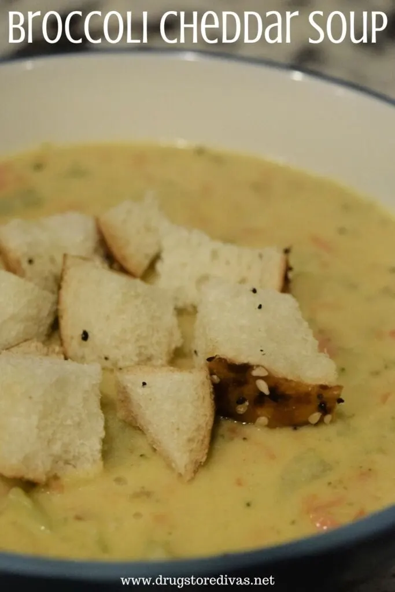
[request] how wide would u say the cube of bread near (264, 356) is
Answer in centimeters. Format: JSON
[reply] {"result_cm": 2.1}
